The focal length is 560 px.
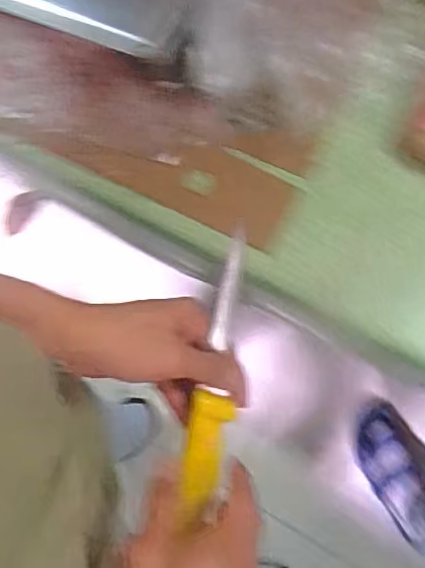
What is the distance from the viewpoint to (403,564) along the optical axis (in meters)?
1.258

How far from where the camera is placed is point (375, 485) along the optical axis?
4.136 feet

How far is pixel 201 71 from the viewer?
69.0 centimetres

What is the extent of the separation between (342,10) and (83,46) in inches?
14.60

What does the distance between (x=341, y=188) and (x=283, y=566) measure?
34.69 inches

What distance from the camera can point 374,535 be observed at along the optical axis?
129.0 cm

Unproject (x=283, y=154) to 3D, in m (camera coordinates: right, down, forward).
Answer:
(0.092, -0.171, 0.704)

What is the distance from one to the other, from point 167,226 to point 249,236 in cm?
10.6

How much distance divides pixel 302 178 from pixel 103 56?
13.00 inches

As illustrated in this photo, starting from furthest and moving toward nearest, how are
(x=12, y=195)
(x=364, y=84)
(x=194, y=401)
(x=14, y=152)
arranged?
(x=12, y=195) > (x=14, y=152) > (x=364, y=84) > (x=194, y=401)

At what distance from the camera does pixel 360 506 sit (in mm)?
1316

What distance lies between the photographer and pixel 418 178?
68.6 centimetres

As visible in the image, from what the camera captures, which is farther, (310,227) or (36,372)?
(310,227)

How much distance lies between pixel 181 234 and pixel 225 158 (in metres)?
0.113

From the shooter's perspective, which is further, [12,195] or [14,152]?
[12,195]

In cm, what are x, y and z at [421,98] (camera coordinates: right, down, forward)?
(27.8, -24.7, 69.2)

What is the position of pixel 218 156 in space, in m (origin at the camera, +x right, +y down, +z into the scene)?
(0.008, -0.171, 0.717)

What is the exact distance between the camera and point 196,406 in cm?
47.4

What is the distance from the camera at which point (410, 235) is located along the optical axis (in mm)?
680

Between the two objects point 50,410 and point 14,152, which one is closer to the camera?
point 50,410

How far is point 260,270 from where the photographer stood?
2.282 feet

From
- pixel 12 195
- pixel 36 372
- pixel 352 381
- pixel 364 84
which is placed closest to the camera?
pixel 36 372

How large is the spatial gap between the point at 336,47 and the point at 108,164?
1.112 ft
